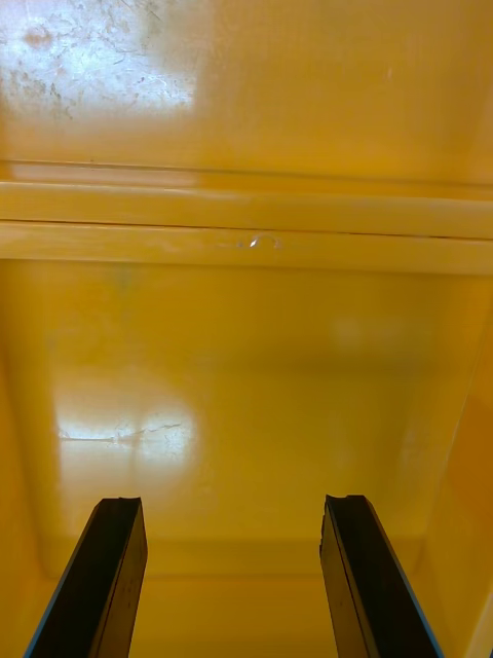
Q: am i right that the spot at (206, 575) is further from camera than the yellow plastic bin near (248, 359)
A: yes
